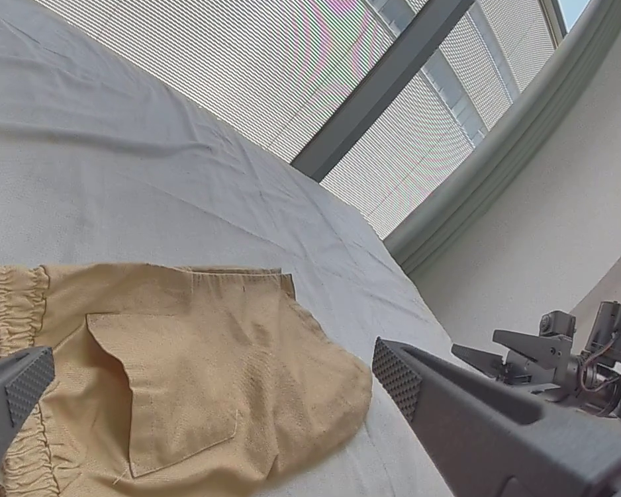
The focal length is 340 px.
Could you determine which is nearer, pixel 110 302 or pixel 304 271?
pixel 110 302

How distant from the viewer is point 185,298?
13.71 inches

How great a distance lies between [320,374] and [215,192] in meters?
0.377

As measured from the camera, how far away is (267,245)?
646mm

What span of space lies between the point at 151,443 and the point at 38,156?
34.0 cm

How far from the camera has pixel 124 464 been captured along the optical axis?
0.174 m

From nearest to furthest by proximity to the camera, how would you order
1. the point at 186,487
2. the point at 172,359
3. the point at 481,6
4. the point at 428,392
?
1. the point at 428,392
2. the point at 186,487
3. the point at 172,359
4. the point at 481,6

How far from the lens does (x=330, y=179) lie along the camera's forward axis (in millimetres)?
1607

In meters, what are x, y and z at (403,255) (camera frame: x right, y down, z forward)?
(0.534, 0.049, 2.041)

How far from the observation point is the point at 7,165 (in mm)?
261

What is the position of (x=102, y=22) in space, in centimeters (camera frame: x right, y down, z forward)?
(-64.0, -72.6, 80.9)

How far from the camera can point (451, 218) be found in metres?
2.021

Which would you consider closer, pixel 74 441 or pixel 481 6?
pixel 74 441

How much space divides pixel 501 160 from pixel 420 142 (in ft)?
1.885

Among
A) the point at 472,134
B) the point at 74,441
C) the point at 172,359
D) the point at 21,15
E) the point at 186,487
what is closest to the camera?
the point at 74,441

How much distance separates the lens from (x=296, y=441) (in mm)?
323

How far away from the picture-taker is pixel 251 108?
128.5 centimetres

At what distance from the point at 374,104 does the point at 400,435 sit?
4.104 ft

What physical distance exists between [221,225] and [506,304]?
74.09 inches

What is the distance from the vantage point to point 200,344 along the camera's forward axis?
1.058 ft

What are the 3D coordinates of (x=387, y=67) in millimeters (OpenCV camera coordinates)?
(367, -752, 1377)

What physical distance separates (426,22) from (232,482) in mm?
1640

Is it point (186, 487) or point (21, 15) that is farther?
point (21, 15)
